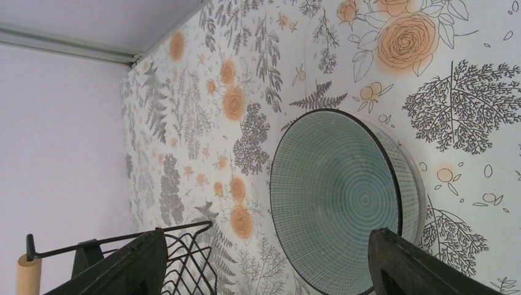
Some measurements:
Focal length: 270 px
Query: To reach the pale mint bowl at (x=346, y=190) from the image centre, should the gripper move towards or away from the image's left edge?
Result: away from
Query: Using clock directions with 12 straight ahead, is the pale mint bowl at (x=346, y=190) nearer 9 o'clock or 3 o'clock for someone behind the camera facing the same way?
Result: 3 o'clock
